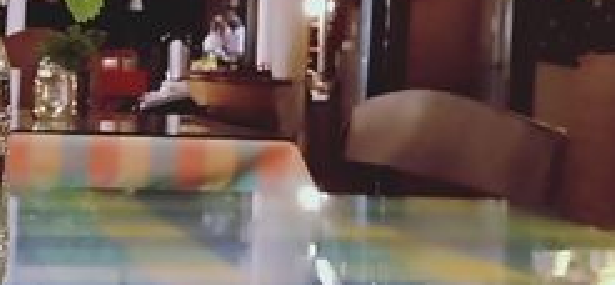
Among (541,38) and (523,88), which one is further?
(541,38)

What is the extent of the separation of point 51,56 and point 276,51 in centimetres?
583

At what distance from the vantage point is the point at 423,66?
9298 millimetres

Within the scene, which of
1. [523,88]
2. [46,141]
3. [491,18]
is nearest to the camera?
[46,141]

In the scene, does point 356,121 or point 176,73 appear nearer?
point 356,121

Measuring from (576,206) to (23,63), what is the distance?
3.00m

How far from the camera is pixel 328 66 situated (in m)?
13.7

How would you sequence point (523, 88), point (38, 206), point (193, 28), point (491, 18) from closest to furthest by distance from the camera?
point (38, 206) < point (523, 88) < point (491, 18) < point (193, 28)

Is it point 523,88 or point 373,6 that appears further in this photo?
point 373,6

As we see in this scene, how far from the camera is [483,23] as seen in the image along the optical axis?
9206mm

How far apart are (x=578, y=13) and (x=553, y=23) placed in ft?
0.65

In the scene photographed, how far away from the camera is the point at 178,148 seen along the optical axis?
2532 mm

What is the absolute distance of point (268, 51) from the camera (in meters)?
9.60

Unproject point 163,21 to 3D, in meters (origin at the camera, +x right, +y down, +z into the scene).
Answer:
(-2.69, -2.27, 20.00)

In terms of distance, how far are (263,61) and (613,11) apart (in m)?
3.36

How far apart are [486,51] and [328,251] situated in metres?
8.25

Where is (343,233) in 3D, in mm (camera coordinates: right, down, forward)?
(41, 106, 1284)

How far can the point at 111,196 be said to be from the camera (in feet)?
5.23

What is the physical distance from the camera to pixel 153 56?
59.4 ft

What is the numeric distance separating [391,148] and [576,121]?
451cm

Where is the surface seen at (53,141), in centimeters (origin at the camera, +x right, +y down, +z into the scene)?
(-59, 0, 247)

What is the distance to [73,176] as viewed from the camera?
8.05 feet

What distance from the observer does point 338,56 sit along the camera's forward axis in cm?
1286
